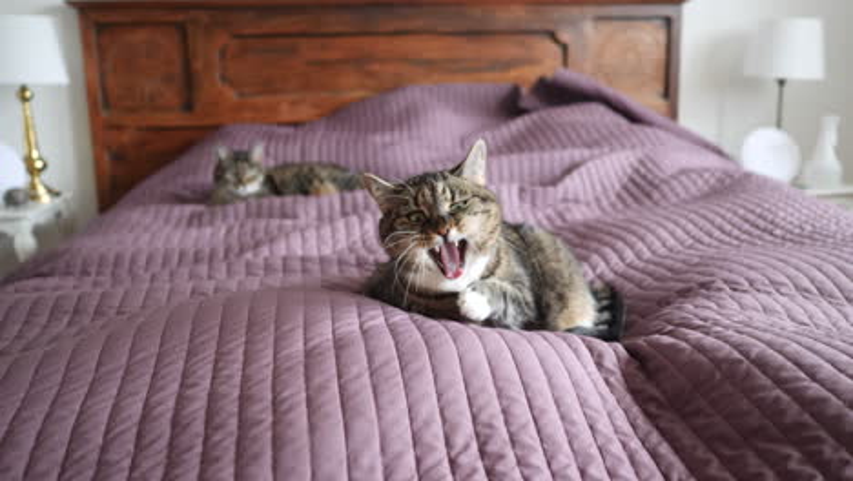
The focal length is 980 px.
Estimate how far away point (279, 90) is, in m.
2.90
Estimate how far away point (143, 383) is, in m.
1.30
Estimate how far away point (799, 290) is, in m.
1.52
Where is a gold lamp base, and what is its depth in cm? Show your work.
Pixel: (33, 153)
Edge pixels: (22, 86), (42, 203)
Span in pixels = √((42 − 22)² + (203 − 86)²) = 119 px
Real span ≈ 33.1 cm
Depth = focal length × real span ÷ span in pixels = 980 × 33.1 ÷ 119 = 272.6 cm
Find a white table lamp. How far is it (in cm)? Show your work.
Pixel: (786, 53)
Edge pixels: (764, 77), (819, 19)
Span in pixels = √((819 − 764)² + (77 − 19)²) = 80 px
Real span ≈ 23.0 cm
Depth = focal length × real span ÷ span in pixels = 980 × 23.0 ÷ 80 = 281.8 cm
